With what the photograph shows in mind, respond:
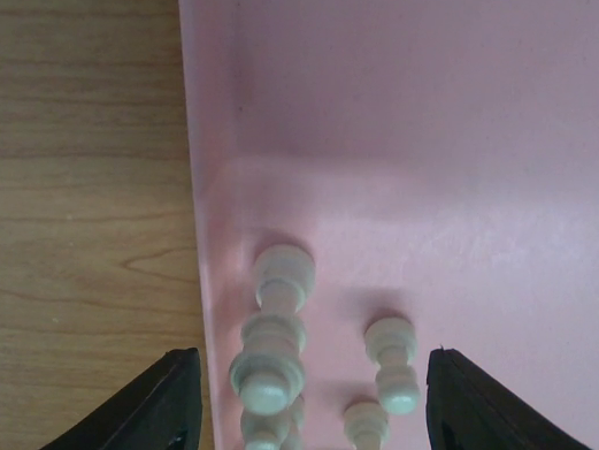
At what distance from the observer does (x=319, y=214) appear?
0.412 ft

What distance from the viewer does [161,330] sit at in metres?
0.152

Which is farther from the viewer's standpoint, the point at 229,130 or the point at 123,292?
the point at 123,292

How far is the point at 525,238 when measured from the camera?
0.124m

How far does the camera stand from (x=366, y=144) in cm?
11.6

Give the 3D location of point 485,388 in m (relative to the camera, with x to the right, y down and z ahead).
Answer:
(0.030, 0.026, 0.071)

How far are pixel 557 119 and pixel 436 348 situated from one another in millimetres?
77

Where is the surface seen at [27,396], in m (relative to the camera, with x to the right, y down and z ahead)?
(-0.102, 0.064, 0.171)

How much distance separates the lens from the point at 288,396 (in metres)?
0.099

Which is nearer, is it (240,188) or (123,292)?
(240,188)

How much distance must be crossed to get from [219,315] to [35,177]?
6.6 centimetres

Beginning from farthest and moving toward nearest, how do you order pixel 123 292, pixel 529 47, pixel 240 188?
pixel 123 292, pixel 240 188, pixel 529 47

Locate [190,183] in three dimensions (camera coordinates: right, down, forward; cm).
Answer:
(-3.1, -1.2, 12.7)

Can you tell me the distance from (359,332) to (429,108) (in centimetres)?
7.2

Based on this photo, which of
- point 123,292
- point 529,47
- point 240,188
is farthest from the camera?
point 123,292

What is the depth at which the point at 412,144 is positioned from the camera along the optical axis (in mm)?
115

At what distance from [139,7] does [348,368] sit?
122mm

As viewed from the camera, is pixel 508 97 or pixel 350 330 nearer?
pixel 508 97

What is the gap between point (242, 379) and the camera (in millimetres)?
100

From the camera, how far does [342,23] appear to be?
10.3 cm

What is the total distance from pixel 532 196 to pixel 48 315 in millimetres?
155

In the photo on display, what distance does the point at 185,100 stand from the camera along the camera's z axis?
11.6 centimetres

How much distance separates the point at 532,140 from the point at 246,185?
0.248ft
